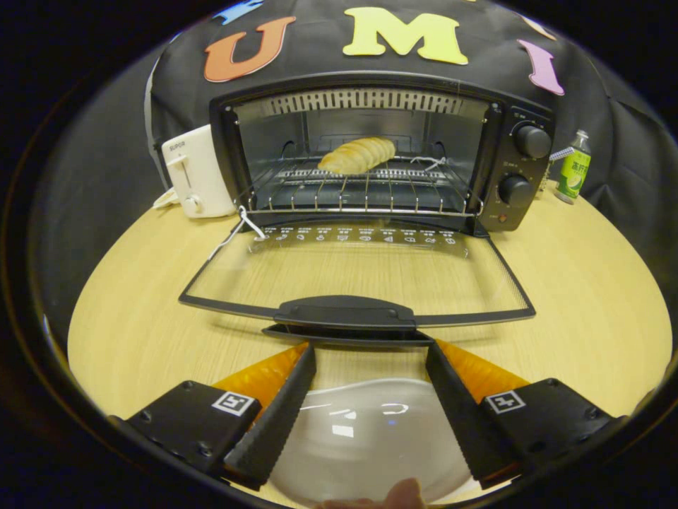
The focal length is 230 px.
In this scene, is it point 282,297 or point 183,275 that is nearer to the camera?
point 282,297

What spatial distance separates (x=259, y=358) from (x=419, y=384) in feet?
0.37

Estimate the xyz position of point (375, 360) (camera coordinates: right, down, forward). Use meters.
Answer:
(0.022, 0.081, 0.135)

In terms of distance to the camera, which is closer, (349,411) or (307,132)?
(349,411)

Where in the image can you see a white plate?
(365, 438)

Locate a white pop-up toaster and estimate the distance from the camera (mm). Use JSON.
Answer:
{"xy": [195, 173], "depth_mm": 238}

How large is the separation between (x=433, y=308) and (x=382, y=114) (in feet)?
1.14

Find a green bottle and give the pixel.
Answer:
(573, 170)

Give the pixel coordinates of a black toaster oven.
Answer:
(520, 106)

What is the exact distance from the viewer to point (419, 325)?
0.10 m

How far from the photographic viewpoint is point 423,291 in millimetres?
174

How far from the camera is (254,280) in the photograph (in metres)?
0.20

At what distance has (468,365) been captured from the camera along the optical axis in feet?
0.30

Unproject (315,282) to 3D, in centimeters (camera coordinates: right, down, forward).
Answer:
(-2.1, 2.7, 19.3)

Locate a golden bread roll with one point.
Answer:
[358, 155]

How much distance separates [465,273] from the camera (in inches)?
7.16

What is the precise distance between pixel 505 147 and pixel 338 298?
0.20m

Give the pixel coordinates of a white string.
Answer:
[245, 220]

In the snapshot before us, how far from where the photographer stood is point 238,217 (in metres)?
0.29

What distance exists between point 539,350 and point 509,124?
22.1 centimetres

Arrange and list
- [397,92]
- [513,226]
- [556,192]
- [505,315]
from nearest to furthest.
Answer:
[505,315] < [397,92] < [513,226] < [556,192]

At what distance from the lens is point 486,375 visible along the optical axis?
77 mm

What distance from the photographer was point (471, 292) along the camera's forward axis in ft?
0.54
